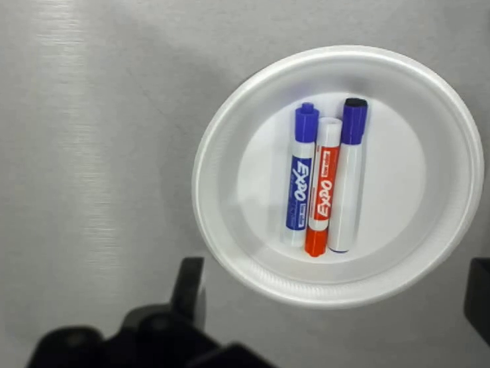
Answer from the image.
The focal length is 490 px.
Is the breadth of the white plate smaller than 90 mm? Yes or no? no
